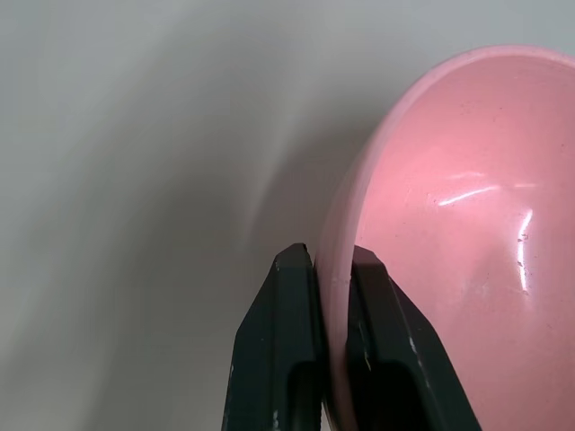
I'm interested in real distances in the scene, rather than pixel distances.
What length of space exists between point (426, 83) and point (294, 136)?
0.265 feet

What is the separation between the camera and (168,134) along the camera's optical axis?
13.6 centimetres

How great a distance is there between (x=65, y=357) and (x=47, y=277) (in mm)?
25

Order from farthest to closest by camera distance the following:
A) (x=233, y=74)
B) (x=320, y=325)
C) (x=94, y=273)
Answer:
(x=233, y=74) > (x=94, y=273) > (x=320, y=325)

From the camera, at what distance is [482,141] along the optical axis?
12.4 centimetres

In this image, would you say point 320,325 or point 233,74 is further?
point 233,74

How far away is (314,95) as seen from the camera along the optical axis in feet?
0.518

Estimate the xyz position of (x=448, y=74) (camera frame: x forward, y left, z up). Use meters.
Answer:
(0.077, -0.036, 0.031)

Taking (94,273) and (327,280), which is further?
(94,273)

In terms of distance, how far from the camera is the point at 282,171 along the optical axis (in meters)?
0.143

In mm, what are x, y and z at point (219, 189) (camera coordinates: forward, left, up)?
(134, 24, 10)

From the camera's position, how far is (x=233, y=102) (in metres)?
0.147

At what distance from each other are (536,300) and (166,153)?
0.154 m

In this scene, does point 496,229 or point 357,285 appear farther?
point 496,229

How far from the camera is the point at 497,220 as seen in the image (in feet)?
0.451

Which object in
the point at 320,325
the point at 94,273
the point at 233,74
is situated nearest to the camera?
the point at 320,325

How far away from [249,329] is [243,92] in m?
0.114

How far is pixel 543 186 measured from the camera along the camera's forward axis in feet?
0.453

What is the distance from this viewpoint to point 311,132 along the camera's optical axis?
0.498ft

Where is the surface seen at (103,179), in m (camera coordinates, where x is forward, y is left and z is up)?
(0.124, 0.063, 0.013)

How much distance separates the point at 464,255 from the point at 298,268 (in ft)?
0.294

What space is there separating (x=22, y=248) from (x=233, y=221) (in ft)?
0.221

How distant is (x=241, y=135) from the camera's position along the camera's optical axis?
5.66 inches
